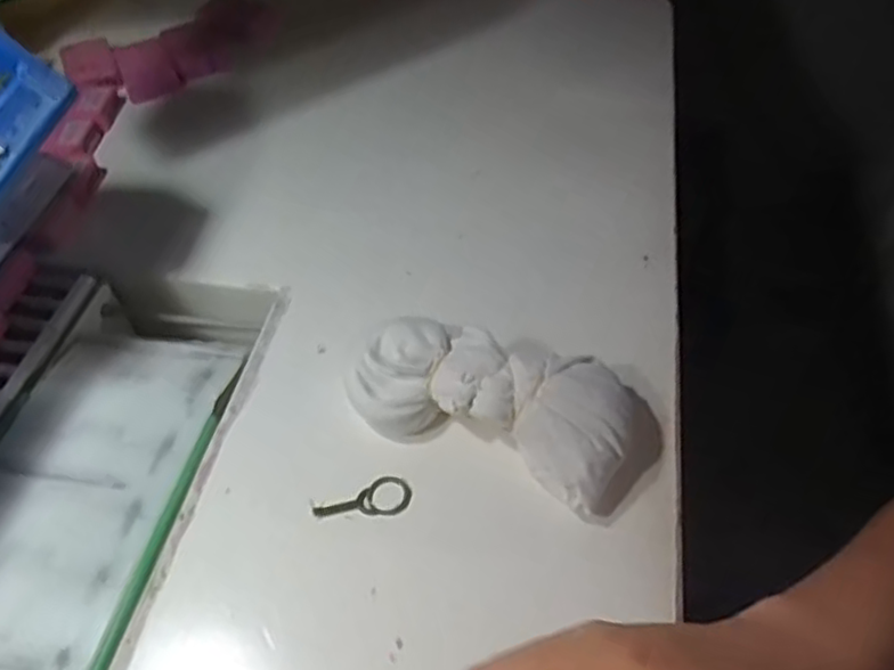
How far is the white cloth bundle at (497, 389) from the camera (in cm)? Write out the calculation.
Edges: (365, 345), (651, 465)
Actual span ≈ 17.0 cm
Apparent span = sqrt((651 - 365)^2 + (465 - 345)^2) = 310 px
Focal length ≈ 750 px
Distance = focal length * actual span / apparent span = 750 * 17.0 / 310 = 41.1 cm
